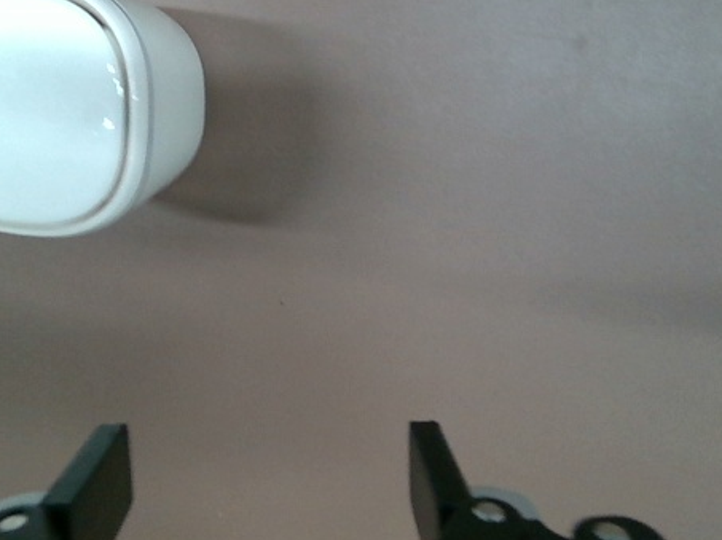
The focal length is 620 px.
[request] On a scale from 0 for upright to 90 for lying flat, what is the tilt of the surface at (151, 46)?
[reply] 3 degrees.
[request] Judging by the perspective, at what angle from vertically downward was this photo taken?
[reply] 19 degrees.
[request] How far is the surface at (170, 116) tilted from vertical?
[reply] 3 degrees.
